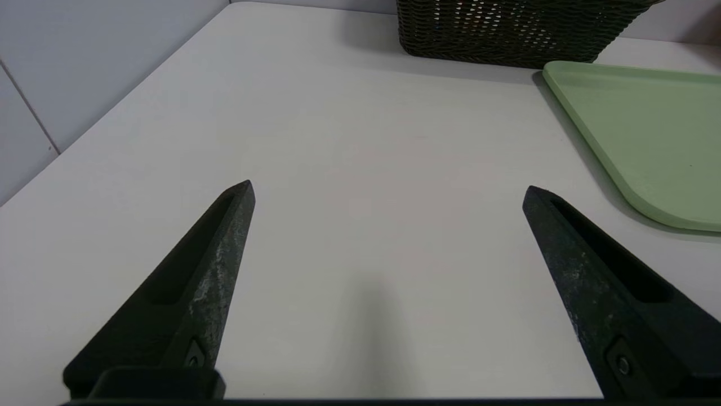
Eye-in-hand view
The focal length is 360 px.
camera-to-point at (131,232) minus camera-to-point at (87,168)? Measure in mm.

-39 millimeters

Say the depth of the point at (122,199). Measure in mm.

243 millimeters

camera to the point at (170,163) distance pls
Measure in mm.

272 millimeters

